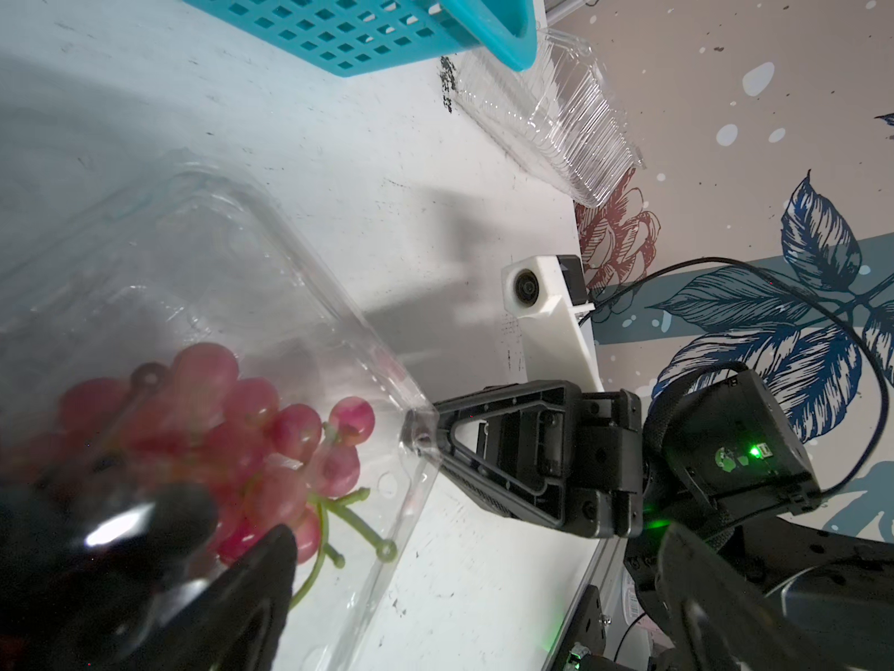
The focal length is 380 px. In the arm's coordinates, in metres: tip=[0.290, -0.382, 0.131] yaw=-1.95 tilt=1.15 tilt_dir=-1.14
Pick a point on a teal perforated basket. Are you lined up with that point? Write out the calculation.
Teal perforated basket: at (352, 36)
Where the gripper would land if lowered vertically: (247, 501)
Error right in the picture ≈ -0.006 m, ignoring height (the point only appears right of the landing spot because of the viewpoint)
Error up in the picture ≈ 0.188 m
Picture right, in the arm's axes = (cos(yaw), sin(yaw)) = (cos(-1.95), sin(-1.95)) = (-0.370, -0.929)
Picture up, in the arm's axes = (-sin(yaw), cos(yaw)) = (0.929, -0.370)
Move = error right · picture right + error up · picture up = -0.006 · (-0.370, -0.929) + 0.188 · (0.929, -0.370) = (0.177, -0.064) m
New position = tip + move = (0.290, -0.382) + (0.177, -0.064) = (0.467, -0.446) m
Distance to move = √(0.177² + (-0.064)²) = 0.188 m
Lined up (within 0.02 m)? 0.188 ≥ 0.02, so no
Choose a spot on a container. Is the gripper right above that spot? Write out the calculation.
Container: at (177, 267)
Where the gripper would land if lowered vertically: (247, 501)
Error right in the picture ≈ -0.038 m
Error up in the picture ≈ 0.083 m
Picture right, in the arm's axes = (cos(yaw), sin(yaw)) = (cos(-1.95), sin(-1.95)) = (-0.370, -0.929)
Picture up, in the arm's axes = (-sin(yaw), cos(yaw)) = (0.929, -0.370)
Move = error right · picture right + error up · picture up = -0.038 · (-0.370, -0.929) + 0.083 · (0.929, -0.370) = (0.091, 0.005) m
New position = tip + move = (0.290, -0.382) + (0.091, 0.005) = (0.381, -0.377) m
Distance to move = √(0.091² + 0.005²) = 0.091 m
Lined up (within 0.02 m)? 0.091 ≥ 0.02, so no
